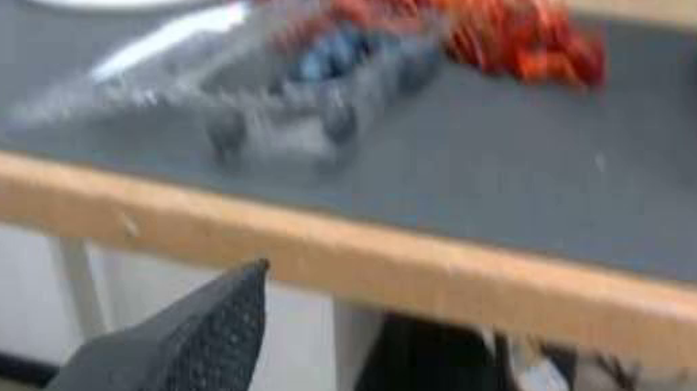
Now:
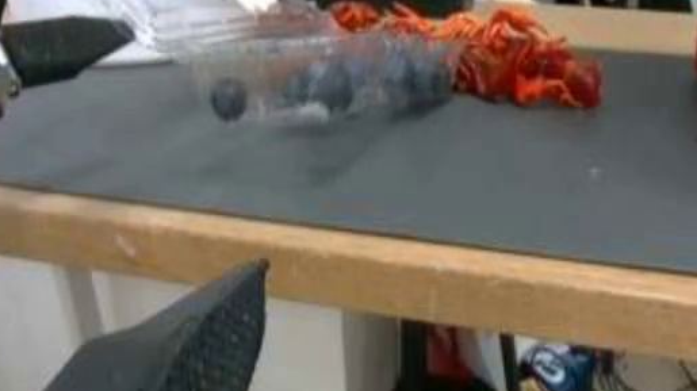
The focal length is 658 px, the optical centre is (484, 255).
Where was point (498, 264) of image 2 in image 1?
[506, 265]
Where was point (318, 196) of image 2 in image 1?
[323, 179]
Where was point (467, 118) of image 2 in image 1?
[468, 94]
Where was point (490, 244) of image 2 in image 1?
[498, 242]
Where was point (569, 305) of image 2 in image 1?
[576, 311]
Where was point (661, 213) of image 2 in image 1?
[667, 213]
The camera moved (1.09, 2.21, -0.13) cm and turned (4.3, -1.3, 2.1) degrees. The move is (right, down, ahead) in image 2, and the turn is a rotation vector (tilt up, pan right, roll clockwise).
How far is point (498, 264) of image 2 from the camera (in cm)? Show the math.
Same point in image 1: (506, 265)
Lens distortion: small
Corrected for the turn = (506, 265) rotated by (-4.3, 1.3, -2.1) degrees = (522, 313)
Parallax in y = 313 − 264 = 49 px
Pixels from centre = 313 − 255 = 58 px
Depth = (focal length × move down − pixels from centre × move ahead) ÷ parallax = (658 × 2.21 − 58 × (-0.13)) ÷ 49 = (1454.18 − (-7.54)) ÷ 49 = 1461.72 ÷ 49 = 29.8 cm
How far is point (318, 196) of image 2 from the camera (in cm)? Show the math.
Same point in image 1: (323, 179)
Lens distortion: small, but non-square pixels can throw off triangulation
Depth ≈ 34.7 cm
